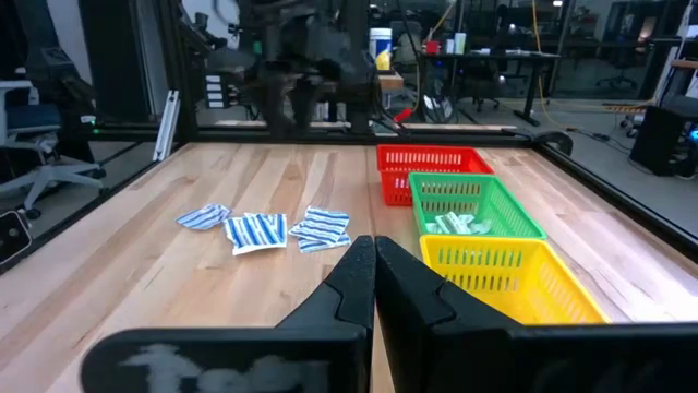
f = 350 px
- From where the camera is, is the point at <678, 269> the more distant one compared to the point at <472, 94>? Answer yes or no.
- No.
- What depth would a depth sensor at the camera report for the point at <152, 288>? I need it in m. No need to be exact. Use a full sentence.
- By my estimate, the point at <152, 288> is 0.33 meters from the camera.
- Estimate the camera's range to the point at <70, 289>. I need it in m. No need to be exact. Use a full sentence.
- The distance between the lens and the point at <70, 289> is 0.33 meters.
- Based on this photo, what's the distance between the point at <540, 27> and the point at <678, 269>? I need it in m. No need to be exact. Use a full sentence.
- The vector from the point at <540, 27> to the point at <678, 269> has a length of 4.56 meters.
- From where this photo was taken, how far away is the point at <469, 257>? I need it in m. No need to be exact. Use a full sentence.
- The camera sees the point at <469, 257> at a depth of 0.32 meters.
